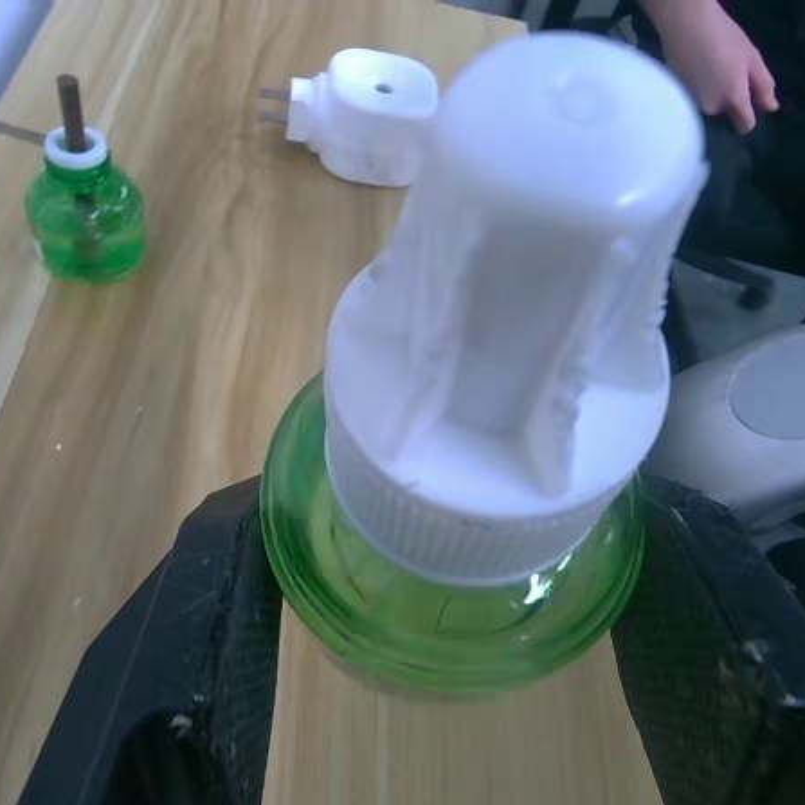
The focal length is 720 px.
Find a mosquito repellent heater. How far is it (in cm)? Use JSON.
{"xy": [362, 112], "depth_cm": 29.0}
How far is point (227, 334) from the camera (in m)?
0.28
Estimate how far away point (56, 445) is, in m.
0.24
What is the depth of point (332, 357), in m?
0.06
